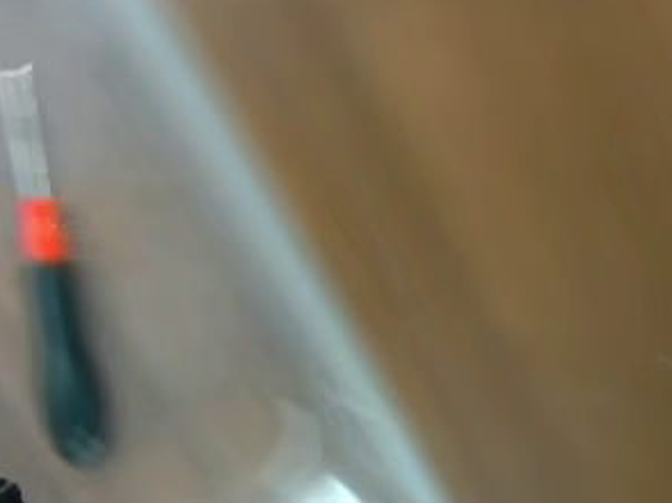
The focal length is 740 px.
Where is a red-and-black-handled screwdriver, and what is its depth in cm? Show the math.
Pixel: (74, 410)
Endpoints: (0, 71), (87, 466)
Apparent size = √((87 − 0)² + (466 − 71)²) = 404 px
Actual size ≈ 15.5 cm
Depth = focal length × actual size ÷ apparent size = 740 × 15.5 ÷ 404 = 28.4 cm
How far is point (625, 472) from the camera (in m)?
0.38
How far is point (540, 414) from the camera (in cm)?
35.8
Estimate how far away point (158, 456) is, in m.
0.30
